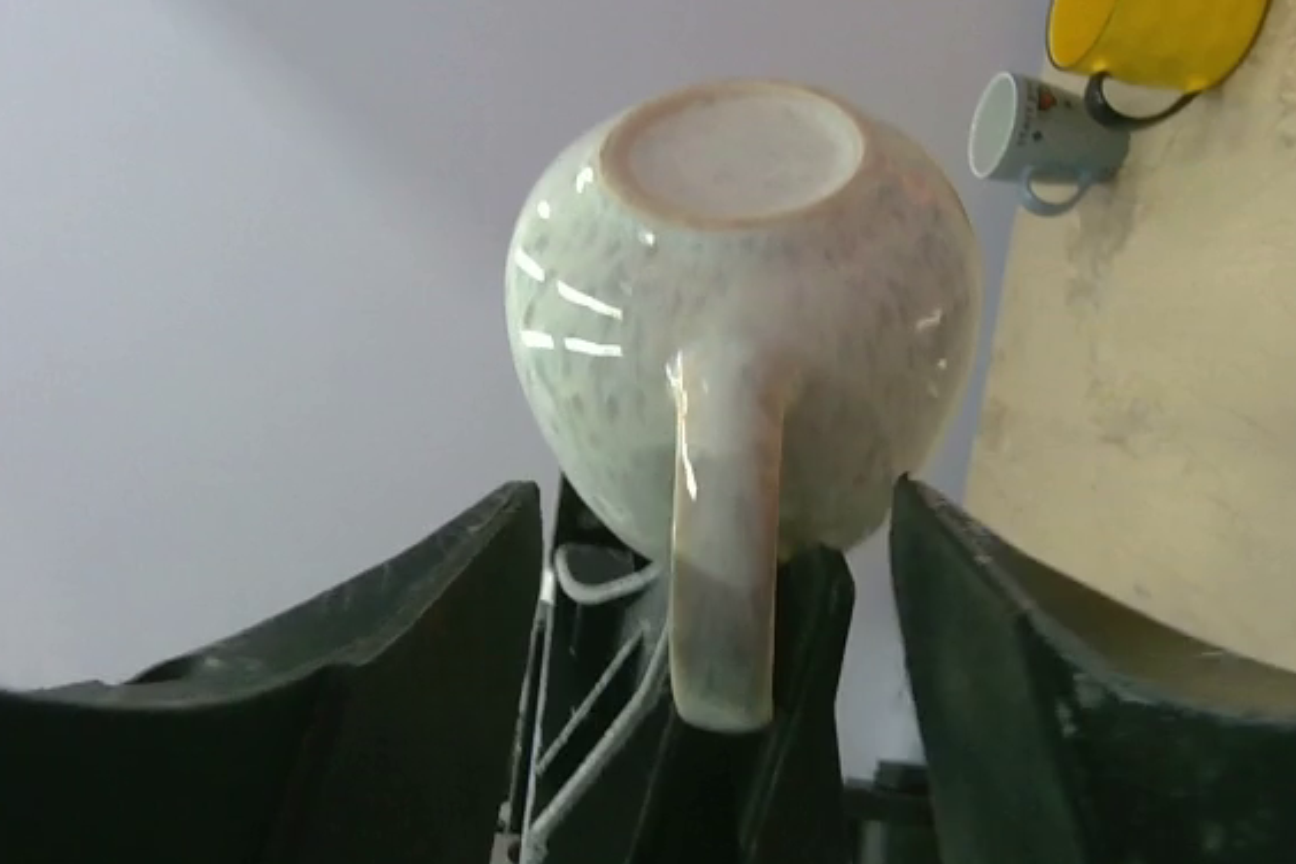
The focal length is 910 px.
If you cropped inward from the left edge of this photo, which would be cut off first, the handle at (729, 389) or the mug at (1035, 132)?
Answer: The handle
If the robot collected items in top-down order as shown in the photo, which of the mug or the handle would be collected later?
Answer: The handle
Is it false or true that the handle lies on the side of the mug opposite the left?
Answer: False
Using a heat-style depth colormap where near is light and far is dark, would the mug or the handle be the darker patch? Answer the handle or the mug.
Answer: The mug
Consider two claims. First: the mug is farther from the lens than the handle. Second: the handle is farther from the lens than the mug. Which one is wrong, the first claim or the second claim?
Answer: The second claim
